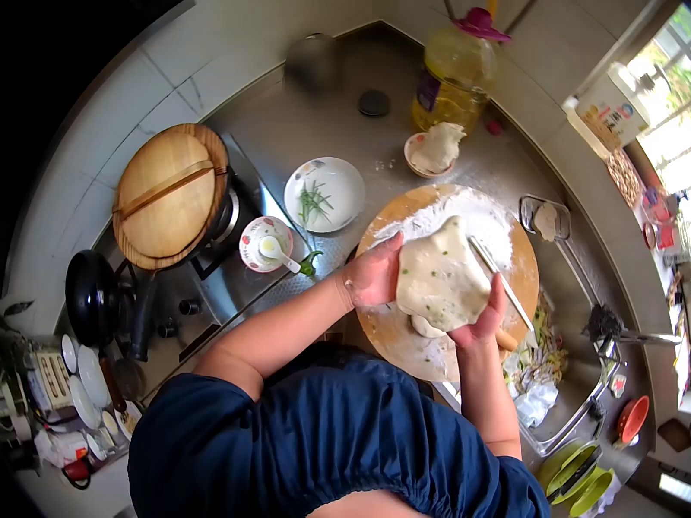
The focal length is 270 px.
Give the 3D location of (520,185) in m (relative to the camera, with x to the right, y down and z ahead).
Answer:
(0.441, -0.190, 0.550)

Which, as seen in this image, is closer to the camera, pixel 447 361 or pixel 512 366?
pixel 447 361

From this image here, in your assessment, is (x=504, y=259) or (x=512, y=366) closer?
(x=504, y=259)

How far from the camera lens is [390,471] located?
168 millimetres

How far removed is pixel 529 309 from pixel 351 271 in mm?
400

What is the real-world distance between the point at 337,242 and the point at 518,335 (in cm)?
44.5

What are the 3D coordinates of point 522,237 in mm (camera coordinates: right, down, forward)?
(377, -47, 479)

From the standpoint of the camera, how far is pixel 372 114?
61.6cm

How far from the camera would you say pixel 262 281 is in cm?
58.2

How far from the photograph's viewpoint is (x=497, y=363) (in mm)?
322

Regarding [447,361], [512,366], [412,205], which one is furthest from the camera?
[512,366]

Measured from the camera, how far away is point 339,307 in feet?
1.237

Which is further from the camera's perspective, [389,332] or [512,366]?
[512,366]

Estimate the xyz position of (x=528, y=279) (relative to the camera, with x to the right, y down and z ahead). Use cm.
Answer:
(38.3, 4.3, 46.5)

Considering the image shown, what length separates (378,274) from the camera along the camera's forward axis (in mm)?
364

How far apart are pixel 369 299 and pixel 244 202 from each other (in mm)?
409

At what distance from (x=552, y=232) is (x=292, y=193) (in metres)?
0.636

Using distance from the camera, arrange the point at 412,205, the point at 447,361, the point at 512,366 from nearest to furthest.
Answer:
1. the point at 447,361
2. the point at 412,205
3. the point at 512,366

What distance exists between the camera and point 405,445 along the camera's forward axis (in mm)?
202

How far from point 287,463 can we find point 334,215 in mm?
483

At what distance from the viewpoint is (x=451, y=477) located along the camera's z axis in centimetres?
16.7

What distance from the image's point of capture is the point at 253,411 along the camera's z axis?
0.631 feet

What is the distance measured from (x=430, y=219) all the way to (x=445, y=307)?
0.721 feet
